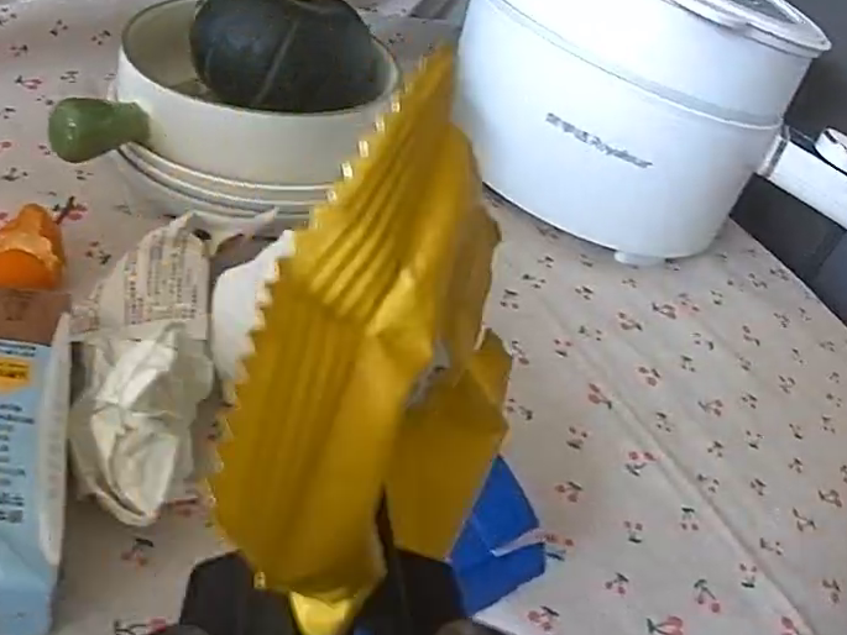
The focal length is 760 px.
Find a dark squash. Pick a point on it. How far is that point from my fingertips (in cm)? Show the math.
Where the fingertips would meet: at (319, 504), depth ≈ 13.1 cm
Dark squash: at (275, 40), depth ≈ 35.5 cm
Forward = object depth - fingertip depth = 35.5 - 13.1 = 22.4 cm
Right of the fingertips ≈ -2.2 cm
Down from the fingertips ≈ -16.5 cm
Total distance = √(forward² + right² + down²) = √(22.4² + (-2.2)² + (-16.5)²) = 27.9 cm
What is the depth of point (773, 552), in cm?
29.4
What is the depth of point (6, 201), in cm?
37.0
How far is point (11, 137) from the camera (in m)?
0.416
